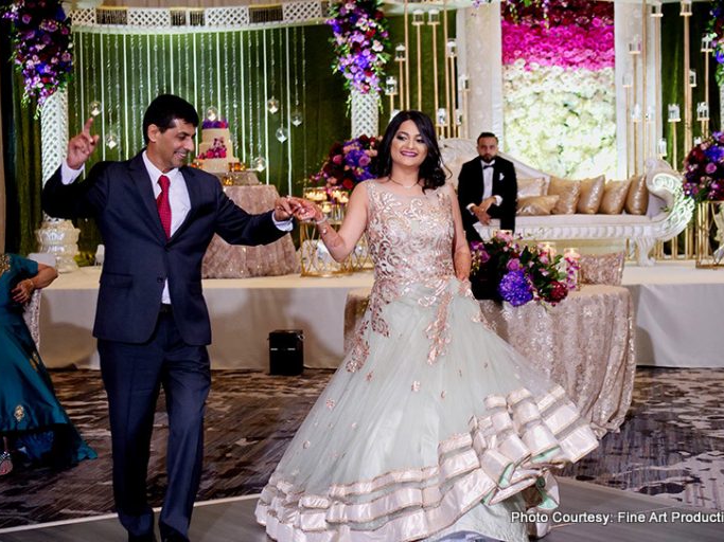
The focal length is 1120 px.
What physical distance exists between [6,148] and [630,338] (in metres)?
8.90

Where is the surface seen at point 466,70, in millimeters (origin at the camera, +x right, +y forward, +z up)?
(1371, 14650, 2625)

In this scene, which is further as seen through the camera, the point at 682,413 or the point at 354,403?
the point at 682,413

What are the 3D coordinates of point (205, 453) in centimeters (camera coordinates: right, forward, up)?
(-82, 587, -96)

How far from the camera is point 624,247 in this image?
12.3 metres

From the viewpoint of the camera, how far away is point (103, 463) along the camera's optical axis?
5.76 meters

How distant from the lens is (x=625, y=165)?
1437cm

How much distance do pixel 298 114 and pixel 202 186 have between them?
11003 mm

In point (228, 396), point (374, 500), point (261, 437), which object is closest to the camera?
point (374, 500)

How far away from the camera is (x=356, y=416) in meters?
4.04

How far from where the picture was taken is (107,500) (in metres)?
5.00

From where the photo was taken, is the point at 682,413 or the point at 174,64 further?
the point at 174,64

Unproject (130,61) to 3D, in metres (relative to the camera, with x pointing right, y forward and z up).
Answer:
(-3.13, 15.18, 2.84)

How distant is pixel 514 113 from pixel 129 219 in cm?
1131

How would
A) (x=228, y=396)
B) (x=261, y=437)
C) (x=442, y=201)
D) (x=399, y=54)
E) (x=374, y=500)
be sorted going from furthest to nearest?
(x=399, y=54), (x=228, y=396), (x=261, y=437), (x=442, y=201), (x=374, y=500)

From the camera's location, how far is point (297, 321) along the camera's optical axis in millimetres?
8812

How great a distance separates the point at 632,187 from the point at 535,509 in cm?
842

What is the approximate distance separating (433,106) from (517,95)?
3.68 feet

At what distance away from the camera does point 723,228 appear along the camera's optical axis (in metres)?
11.8

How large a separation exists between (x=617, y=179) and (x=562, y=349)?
876 cm

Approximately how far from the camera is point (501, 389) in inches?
155

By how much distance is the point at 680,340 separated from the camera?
8.46m

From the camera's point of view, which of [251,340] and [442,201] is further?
[251,340]
